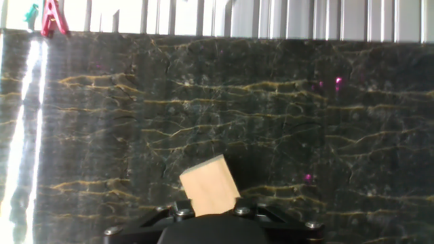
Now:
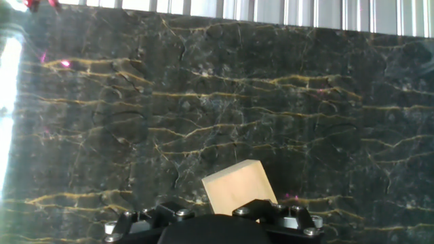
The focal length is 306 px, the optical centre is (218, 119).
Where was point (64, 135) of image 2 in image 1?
[76, 136]
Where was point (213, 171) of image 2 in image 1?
[194, 163]
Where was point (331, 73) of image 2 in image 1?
[299, 78]
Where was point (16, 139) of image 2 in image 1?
[41, 140]
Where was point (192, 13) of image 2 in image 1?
[176, 33]
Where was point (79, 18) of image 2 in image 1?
[85, 42]
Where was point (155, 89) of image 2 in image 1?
[146, 97]
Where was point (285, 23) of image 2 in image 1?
[258, 36]
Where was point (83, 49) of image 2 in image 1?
[88, 68]
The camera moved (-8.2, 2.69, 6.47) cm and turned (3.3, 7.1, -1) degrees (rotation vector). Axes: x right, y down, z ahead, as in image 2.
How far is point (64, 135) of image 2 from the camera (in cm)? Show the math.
In image 1: (76, 136)
Lens distortion: small
With the camera's turn undone = (76, 136) rotated by (-3.3, -7.1, 1) degrees = (26, 153)
Disparity in x = 26 - 64 = -38 px
Pixels from centre = 26 - 218 = -192 px
Depth = (focal length * move right - pixels from centre * move ahead) / disparity = (306 * (-8.2) - (-192) * 6.47) / (-38) = (-2509.2 - (-1242.24)) / (-38) = -1266.96 / (-38) = 33.3 cm
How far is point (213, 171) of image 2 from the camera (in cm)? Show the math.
In image 1: (194, 163)
Lens distortion: small
With the camera's turn undone = (194, 163) rotated by (-3.3, -7.1, 1) degrees = (154, 181)
Disparity in x = 154 - 213 = -59 px
Pixels from centre = 154 - 218 = -64 px
Depth = (focal length * move right - pixels from centre * move ahead) / disparity = (306 * (-8.2) - (-64) * 6.47) / (-59) = (-2509.2 - (-414.08)) / (-59) = -2095.12 / (-59) = 35.5 cm
